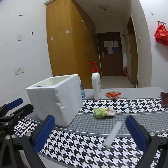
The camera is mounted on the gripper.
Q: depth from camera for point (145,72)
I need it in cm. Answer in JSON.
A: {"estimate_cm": 132.0}
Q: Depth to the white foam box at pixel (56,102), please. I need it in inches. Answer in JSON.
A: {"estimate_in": 10.3}
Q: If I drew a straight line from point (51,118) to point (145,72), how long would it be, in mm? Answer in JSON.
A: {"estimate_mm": 1730}
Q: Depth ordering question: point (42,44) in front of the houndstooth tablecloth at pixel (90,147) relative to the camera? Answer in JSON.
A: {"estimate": false}
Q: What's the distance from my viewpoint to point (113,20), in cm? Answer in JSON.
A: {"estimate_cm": 290.9}
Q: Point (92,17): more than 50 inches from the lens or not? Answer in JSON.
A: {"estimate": true}
